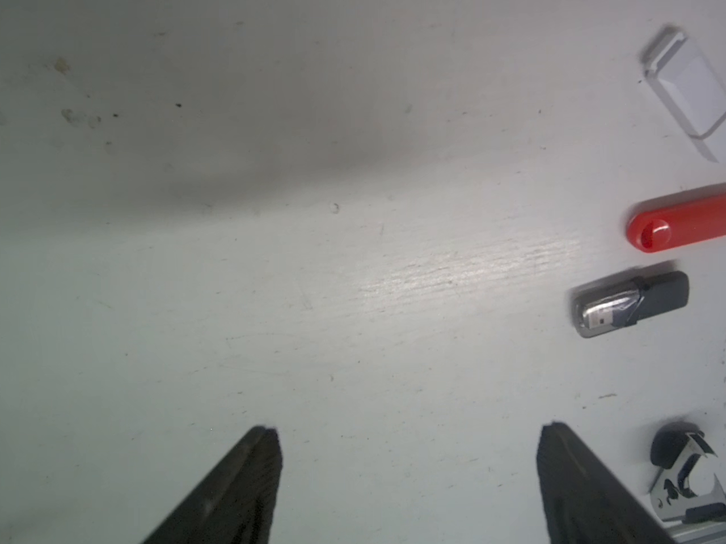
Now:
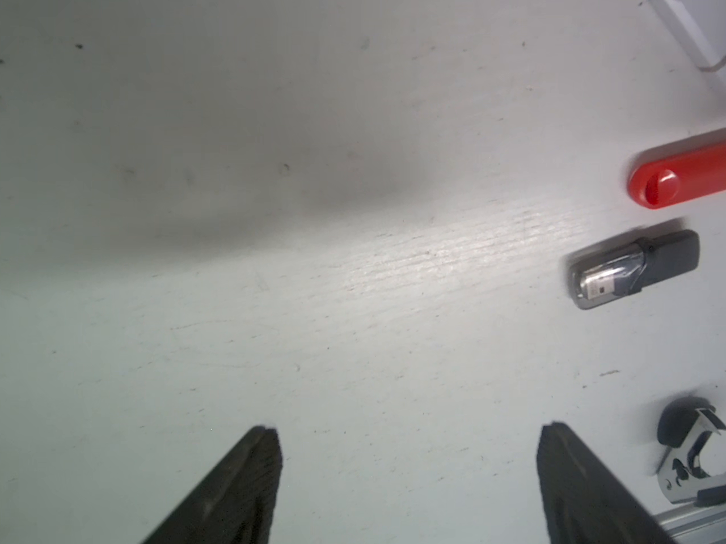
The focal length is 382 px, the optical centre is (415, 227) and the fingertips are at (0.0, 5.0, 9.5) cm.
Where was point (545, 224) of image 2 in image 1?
[553, 261]
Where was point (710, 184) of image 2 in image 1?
[699, 232]
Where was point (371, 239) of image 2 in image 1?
[402, 269]
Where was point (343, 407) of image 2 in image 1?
[368, 415]
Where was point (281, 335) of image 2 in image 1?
[319, 348]
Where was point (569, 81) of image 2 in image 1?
[577, 142]
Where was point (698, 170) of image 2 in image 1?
[688, 220]
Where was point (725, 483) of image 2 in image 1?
[710, 502]
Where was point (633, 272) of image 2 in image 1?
[630, 306]
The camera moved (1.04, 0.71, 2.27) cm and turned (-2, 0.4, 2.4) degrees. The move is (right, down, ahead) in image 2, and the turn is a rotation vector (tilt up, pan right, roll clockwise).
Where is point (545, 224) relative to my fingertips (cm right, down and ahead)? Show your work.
Match in image 1: (553, 261)
Lens distortion: small, but non-square pixels can throw off triangulation
Estimated depth: about 15.0 cm
Right of the camera = (x - centre x) * depth / focal length = (545 - 415) * 15.0 / 382 = 5.1 cm
Down from the camera = (y - centre y) * depth / focal length = (224 - 227) * 15.0 / 382 = -0.1 cm
From the fingertips = (right, down, depth) - fingertips = (5.1, -0.1, 15.0) - (0.0, 5.0, 9.5) = (5.1, -5.1, 5.5) cm
Between the fingers? no
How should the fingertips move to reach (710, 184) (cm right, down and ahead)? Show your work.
Match in image 1: (699, 232)
Lens distortion: small, but non-square pixels can throw off triangulation
Estimated depth: about 14.6 cm
Right of the camera: about 11.4 cm
Down from the camera: about -1.5 cm
From the fingertips = (right, down, depth) - fingertips = (11.4, -1.5, 14.6) - (0.0, 5.0, 9.5) = (11.4, -6.5, 5.1) cm
Between the fingers? no
